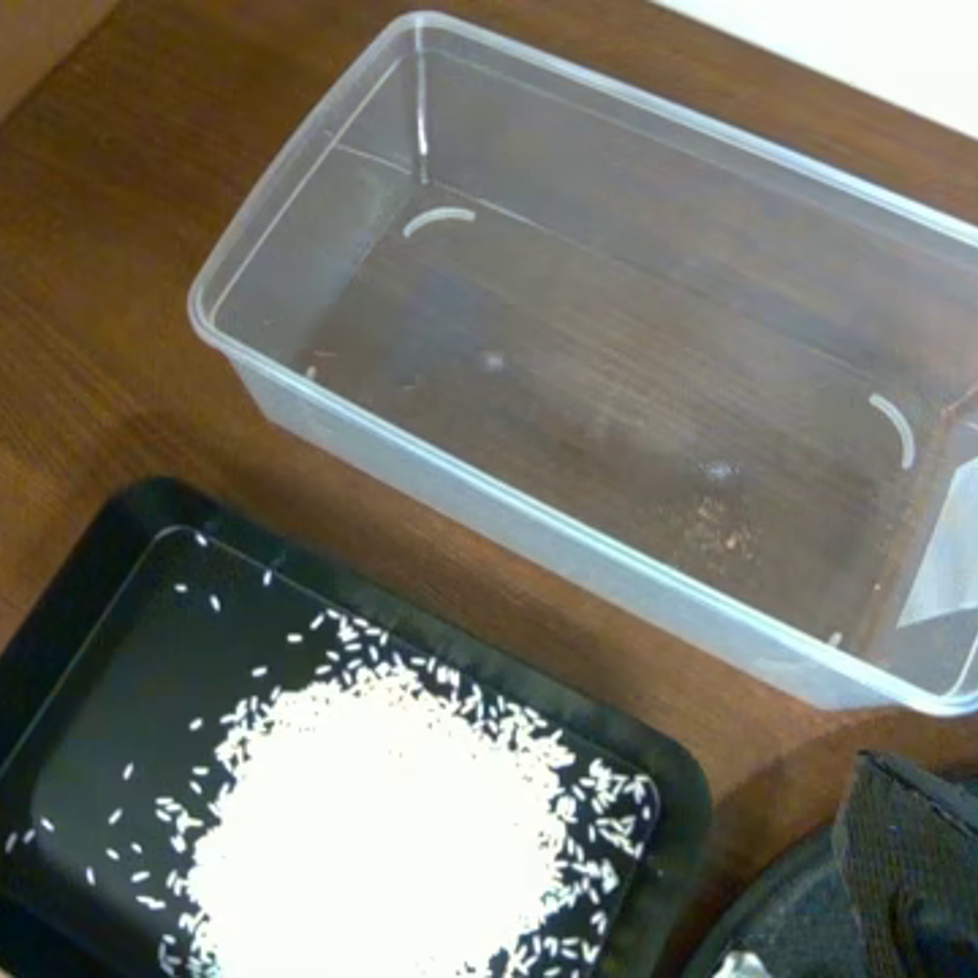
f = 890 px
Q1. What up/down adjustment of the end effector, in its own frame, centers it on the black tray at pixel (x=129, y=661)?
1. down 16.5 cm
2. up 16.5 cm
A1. 1

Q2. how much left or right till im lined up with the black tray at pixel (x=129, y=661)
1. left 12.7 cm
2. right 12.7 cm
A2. 1

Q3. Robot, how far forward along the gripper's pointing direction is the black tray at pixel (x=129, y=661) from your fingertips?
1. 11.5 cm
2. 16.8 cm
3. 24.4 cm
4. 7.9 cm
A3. 3

